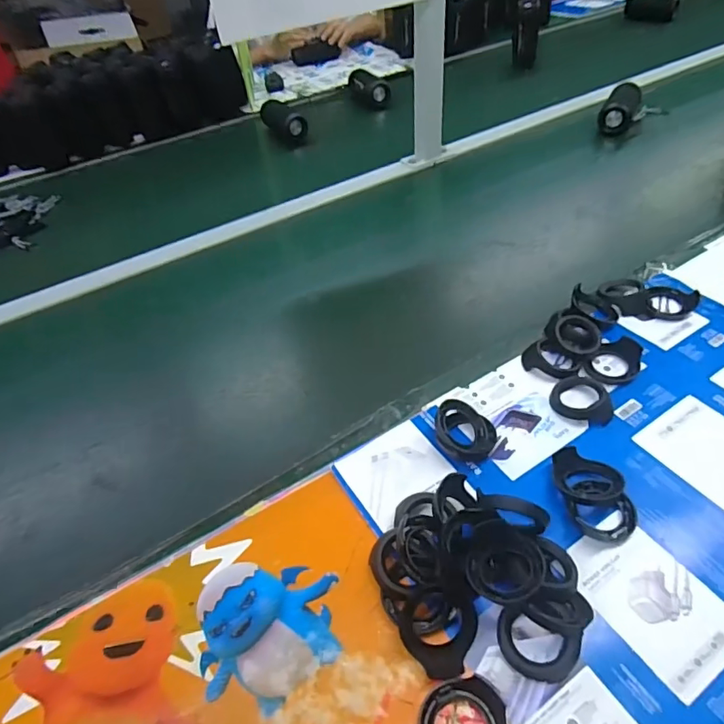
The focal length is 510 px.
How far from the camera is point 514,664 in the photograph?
399 millimetres

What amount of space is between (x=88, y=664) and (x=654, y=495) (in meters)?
0.527

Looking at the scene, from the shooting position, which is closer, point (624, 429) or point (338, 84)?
point (624, 429)

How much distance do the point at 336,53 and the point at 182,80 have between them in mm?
611

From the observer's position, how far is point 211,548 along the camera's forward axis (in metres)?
0.486

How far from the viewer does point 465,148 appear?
42.87 inches

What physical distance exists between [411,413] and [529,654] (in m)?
0.260

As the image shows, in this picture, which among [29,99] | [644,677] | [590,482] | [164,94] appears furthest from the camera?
[164,94]

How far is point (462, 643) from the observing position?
1.320 feet

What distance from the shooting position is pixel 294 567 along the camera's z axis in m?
0.462

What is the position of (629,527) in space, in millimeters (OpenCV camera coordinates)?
(244, 152, 464)

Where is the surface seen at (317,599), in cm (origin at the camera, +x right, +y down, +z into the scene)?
(-3.9, 20.7, 44.4)

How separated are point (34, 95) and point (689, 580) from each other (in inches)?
58.72

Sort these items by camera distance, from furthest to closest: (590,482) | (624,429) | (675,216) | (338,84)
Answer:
(338,84), (675,216), (624,429), (590,482)

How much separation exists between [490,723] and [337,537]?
0.188m

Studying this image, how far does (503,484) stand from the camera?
0.507 meters

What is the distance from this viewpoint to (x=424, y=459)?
0.536 meters

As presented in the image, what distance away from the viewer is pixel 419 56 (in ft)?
3.105

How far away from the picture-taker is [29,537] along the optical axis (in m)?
0.520

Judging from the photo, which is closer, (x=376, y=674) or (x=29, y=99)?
(x=376, y=674)

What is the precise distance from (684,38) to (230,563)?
229.7cm

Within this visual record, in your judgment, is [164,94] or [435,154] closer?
[435,154]

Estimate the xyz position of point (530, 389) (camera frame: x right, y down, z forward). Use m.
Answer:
(0.197, 0.032, 0.593)
